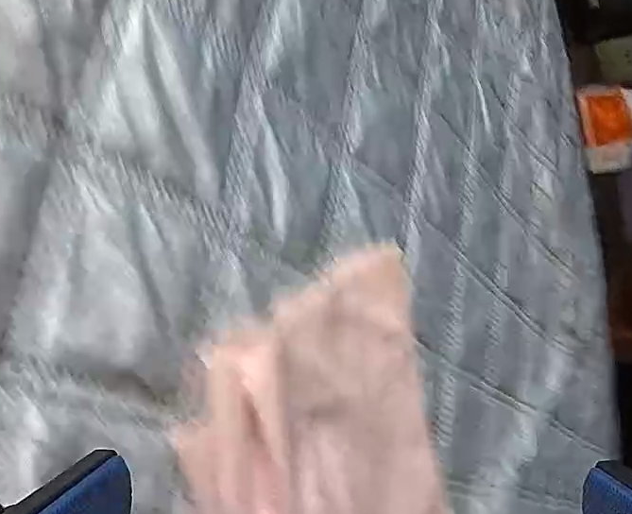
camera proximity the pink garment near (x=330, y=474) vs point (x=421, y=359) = The pink garment near (x=330, y=474).
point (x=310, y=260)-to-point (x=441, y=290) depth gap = 0.080 meters.
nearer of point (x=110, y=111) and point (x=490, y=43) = Point (x=110, y=111).
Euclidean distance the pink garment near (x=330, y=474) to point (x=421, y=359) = 0.080 meters.
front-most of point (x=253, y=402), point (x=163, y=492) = Point (x=163, y=492).
